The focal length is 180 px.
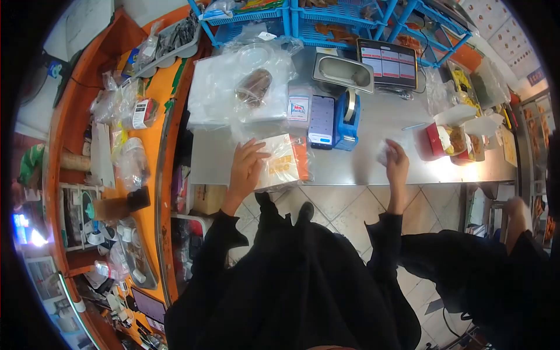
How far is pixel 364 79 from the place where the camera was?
44.6 cm

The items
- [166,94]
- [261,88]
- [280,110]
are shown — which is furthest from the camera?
[166,94]

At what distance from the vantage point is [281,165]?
1.299ft

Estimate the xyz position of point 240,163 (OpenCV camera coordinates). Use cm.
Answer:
(-9.3, -2.5, 35.9)

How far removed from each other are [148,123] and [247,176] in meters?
0.512

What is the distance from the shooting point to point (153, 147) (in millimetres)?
526

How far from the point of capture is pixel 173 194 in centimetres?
88.6

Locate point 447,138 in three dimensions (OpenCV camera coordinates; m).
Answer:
(0.568, -0.131, 0.431)

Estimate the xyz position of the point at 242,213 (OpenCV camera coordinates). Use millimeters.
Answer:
(-326, 281, 1296)

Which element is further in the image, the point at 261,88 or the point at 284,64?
the point at 284,64

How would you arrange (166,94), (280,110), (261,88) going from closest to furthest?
(261,88), (280,110), (166,94)

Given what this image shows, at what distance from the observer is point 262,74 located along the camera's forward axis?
437 mm

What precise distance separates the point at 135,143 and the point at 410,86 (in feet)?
3.418

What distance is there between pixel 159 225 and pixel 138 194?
1.443ft

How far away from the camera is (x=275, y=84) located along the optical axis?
1.594ft

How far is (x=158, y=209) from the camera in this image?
527mm

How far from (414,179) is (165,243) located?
95.2cm

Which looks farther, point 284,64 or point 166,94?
point 166,94

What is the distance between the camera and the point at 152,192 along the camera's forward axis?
1.716 feet

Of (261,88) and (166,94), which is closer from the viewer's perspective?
(261,88)

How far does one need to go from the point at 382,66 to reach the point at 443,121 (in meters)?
0.289

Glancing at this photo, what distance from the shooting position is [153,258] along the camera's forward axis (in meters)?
0.495

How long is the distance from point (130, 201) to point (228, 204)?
940 mm
